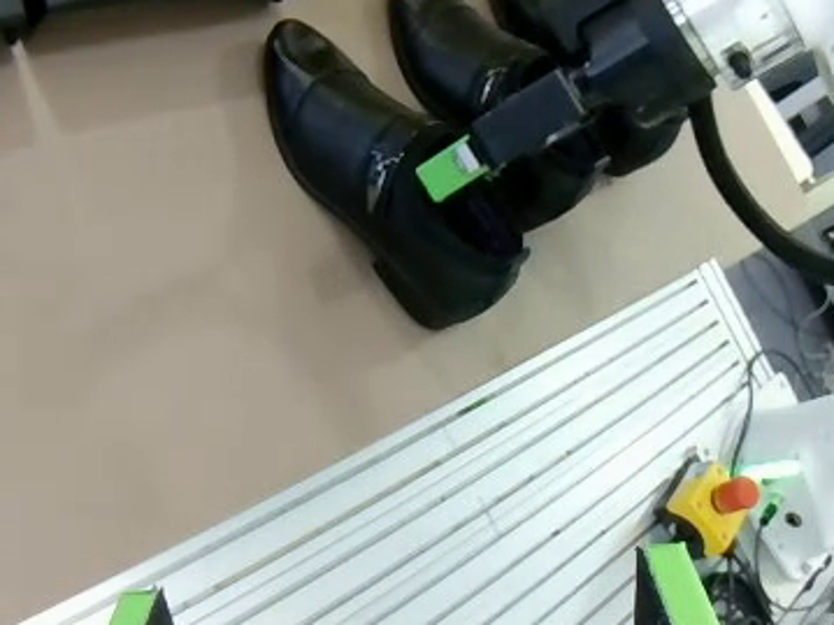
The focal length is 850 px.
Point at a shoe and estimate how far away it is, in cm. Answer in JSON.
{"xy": [449, 259], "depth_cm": 57.7}
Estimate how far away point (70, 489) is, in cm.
47.1
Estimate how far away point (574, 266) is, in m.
0.744
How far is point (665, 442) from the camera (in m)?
0.926
